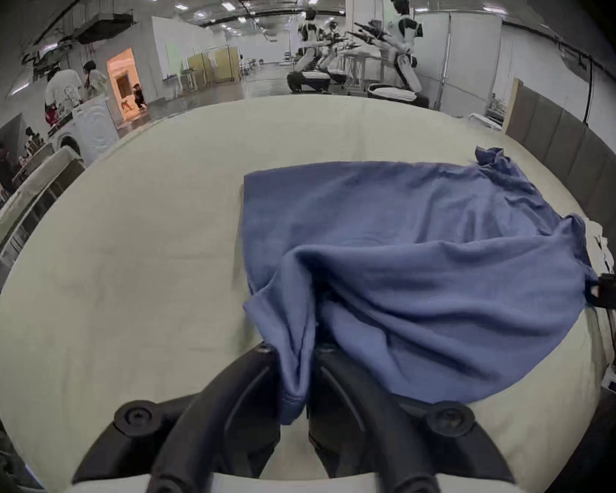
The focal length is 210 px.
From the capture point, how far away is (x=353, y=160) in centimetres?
29.4

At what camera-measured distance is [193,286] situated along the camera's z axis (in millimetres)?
157

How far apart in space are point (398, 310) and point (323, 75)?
12.236 feet

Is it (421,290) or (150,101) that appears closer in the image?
(421,290)

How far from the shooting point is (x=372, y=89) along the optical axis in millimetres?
1888

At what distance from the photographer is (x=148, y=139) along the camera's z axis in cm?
45.6

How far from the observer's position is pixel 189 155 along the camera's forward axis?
1.075 ft

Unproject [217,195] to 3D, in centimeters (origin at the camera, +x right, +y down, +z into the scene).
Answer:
(-11.3, -6.4, 23.8)

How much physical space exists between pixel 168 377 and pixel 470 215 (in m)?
0.318

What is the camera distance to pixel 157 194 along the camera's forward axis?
249 mm

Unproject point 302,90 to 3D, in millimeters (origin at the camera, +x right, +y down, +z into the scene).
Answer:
(-50, -2548, 2767)

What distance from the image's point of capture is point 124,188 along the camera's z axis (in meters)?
0.275

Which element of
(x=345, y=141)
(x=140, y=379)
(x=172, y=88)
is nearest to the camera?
(x=140, y=379)

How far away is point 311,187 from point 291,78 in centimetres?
361.7

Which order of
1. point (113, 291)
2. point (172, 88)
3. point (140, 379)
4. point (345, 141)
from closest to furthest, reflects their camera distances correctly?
point (140, 379) < point (113, 291) < point (345, 141) < point (172, 88)

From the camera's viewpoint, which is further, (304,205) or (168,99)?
(168,99)

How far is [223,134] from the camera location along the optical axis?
38.8cm

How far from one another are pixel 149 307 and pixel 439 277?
23.9 centimetres

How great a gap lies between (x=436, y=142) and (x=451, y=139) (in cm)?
10.9

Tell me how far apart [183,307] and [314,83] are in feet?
12.048

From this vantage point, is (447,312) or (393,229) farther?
(393,229)

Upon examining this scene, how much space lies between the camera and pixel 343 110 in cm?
50.6

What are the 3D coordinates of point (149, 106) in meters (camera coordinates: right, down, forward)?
(-4.806, -4.379, 4.122)
